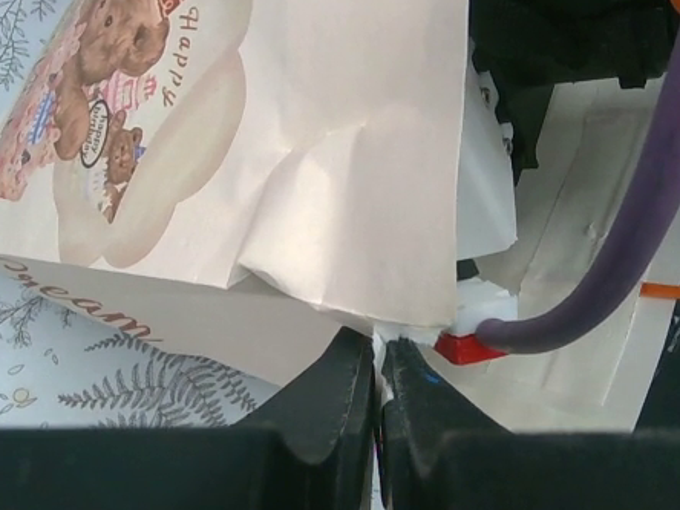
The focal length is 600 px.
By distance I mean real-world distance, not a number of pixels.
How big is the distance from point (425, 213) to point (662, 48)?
8.9 cm

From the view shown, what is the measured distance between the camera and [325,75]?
13.2cm

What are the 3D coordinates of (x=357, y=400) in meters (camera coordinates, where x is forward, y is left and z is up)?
(0.090, -0.003, -0.022)

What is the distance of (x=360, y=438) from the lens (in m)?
0.073

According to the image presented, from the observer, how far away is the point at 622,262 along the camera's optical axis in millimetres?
89

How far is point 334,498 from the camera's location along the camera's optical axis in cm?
4.7

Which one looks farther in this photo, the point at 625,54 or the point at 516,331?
the point at 625,54

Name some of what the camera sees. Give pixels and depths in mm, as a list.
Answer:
- paper bag (317, 112): 134 mm

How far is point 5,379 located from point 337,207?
28.6 centimetres

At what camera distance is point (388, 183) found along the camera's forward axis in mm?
121

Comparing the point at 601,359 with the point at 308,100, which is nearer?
the point at 308,100

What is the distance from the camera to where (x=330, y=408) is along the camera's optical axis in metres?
0.086

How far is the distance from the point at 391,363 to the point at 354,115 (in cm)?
5.4

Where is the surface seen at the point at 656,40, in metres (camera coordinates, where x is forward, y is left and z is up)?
(0.150, -0.083, 0.056)

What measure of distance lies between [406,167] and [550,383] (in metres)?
0.106

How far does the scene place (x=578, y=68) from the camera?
16.8cm

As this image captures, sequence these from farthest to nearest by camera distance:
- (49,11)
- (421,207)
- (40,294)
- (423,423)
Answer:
(49,11) > (40,294) > (421,207) > (423,423)

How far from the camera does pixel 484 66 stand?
168mm
